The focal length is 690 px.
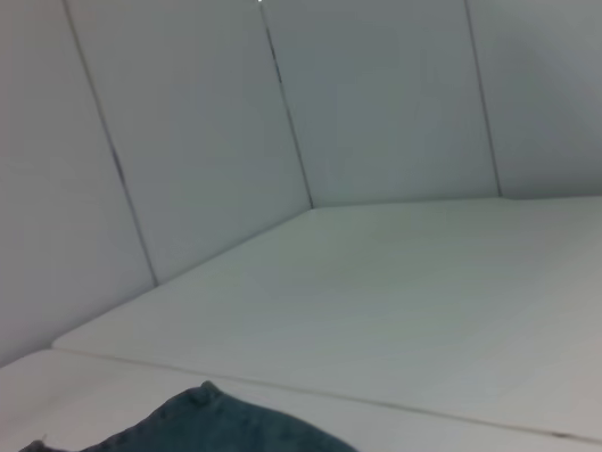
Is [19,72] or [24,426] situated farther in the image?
[19,72]

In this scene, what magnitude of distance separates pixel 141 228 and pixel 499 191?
53.3cm

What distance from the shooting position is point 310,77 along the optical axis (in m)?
1.174

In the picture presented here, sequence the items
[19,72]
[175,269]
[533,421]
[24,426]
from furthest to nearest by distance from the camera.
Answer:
[175,269] → [19,72] → [24,426] → [533,421]

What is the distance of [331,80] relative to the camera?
114.9cm

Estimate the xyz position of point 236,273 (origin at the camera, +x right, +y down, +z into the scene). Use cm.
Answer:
(-9.5, 7.0, 101.2)

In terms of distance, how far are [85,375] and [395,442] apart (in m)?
0.413

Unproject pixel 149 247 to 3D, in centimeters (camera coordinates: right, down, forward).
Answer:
(-22.1, 3.2, 102.0)

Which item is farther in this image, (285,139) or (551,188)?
(285,139)

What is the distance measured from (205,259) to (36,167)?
0.992 feet

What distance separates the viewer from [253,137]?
1168 millimetres

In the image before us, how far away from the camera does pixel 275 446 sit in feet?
1.644

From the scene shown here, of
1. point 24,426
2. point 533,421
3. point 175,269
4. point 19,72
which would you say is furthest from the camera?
point 175,269

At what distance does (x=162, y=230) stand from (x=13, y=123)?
25.9cm

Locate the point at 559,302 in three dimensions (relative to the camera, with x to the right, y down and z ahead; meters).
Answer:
(0.245, 0.072, 0.653)

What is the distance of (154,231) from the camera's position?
40.33 inches

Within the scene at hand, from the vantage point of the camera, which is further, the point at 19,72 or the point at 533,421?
the point at 19,72

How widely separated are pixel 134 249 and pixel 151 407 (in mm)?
387

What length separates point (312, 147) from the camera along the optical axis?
1229 millimetres

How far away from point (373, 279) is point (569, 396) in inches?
14.40

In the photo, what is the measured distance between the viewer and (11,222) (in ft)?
2.861

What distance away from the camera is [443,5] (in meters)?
0.979

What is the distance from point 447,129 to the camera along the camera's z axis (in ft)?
3.441
